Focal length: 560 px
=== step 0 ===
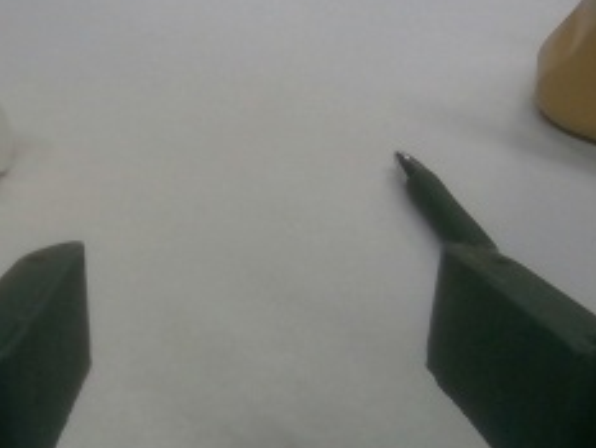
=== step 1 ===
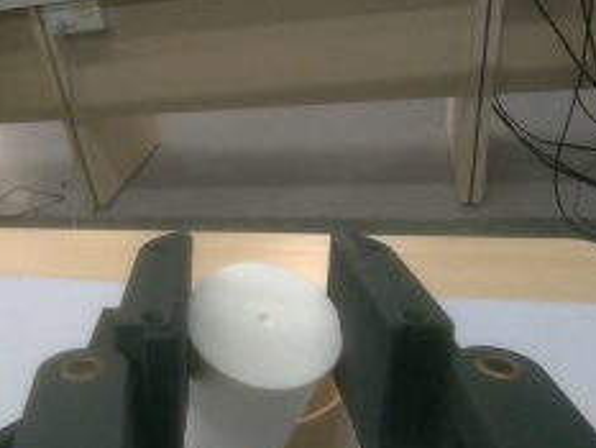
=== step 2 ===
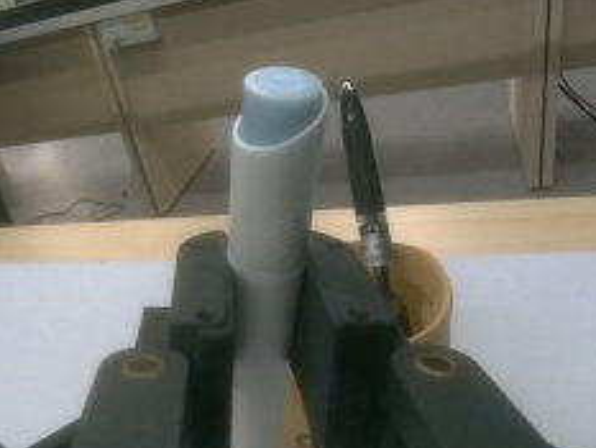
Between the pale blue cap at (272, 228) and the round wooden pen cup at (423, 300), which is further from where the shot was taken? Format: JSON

{"result": "round wooden pen cup"}

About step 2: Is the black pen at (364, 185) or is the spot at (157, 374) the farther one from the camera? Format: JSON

{"result": "black pen at (364, 185)"}

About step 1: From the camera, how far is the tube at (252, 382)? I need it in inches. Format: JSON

{"result_in": 3.2}

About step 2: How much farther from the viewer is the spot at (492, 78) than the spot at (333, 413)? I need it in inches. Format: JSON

{"result_in": 58.7}

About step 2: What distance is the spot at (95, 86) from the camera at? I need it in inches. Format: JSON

{"result_in": 66.5}

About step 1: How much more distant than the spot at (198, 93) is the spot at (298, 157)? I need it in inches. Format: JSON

{"result_in": 18.3}

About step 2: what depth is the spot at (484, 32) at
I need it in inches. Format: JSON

{"result_in": 59.0}

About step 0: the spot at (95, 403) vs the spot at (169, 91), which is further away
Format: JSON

{"result": "spot at (169, 91)"}

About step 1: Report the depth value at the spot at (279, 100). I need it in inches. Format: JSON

{"result_in": 63.7}

